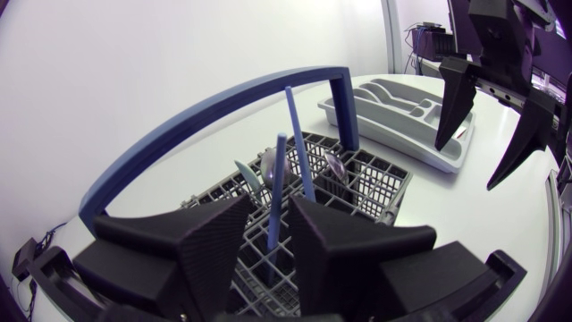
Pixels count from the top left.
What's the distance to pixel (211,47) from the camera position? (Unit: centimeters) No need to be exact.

53 cm.

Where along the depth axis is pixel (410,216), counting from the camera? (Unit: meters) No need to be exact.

0.23 m.

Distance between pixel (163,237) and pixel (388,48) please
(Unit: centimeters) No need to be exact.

102 cm.

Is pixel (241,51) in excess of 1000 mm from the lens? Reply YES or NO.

NO.

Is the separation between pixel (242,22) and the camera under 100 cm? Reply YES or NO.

YES.

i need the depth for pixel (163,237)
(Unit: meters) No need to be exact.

0.04 m.

